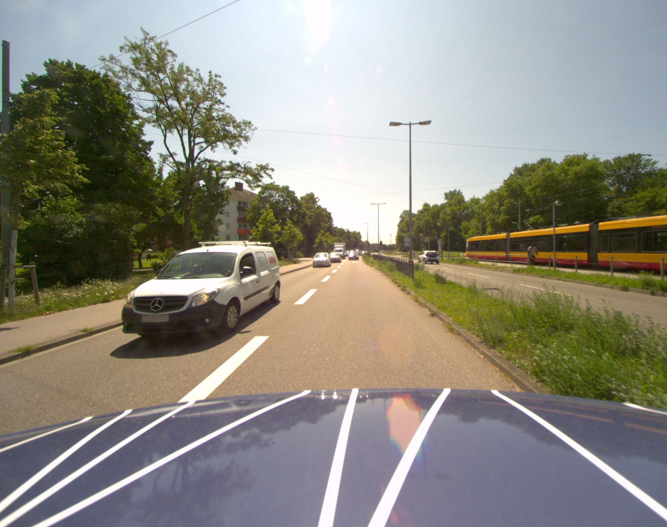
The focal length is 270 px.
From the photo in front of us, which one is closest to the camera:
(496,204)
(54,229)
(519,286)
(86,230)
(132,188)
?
(519,286)

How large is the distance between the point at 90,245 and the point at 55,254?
1.13m

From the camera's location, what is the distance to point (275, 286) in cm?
854

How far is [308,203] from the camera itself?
232 feet

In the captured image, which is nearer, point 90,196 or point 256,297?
point 256,297

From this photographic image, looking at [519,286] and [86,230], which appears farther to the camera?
[86,230]

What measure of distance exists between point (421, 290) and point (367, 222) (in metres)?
62.6

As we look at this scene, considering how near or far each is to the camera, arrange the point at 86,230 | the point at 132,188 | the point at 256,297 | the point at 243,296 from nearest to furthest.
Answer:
the point at 243,296
the point at 256,297
the point at 86,230
the point at 132,188

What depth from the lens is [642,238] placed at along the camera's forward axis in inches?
569

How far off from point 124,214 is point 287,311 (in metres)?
12.2

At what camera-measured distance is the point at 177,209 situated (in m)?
26.8

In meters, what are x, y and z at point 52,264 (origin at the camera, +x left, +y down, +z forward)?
(11.81, 0.01, 12.60)

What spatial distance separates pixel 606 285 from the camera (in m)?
10.6

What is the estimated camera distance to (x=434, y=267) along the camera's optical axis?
24.2 metres

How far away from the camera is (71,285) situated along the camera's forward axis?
43.0 ft

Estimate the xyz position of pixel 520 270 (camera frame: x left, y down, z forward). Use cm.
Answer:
(-1226, 48, 1670)

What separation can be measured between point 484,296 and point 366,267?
17880 millimetres

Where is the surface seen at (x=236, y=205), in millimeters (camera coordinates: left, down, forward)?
(22341, -13717, 65373)

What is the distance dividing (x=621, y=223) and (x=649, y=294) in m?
10.8

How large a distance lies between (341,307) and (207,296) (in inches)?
154

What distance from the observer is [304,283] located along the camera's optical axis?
14.4m

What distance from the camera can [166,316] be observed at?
15.8 ft
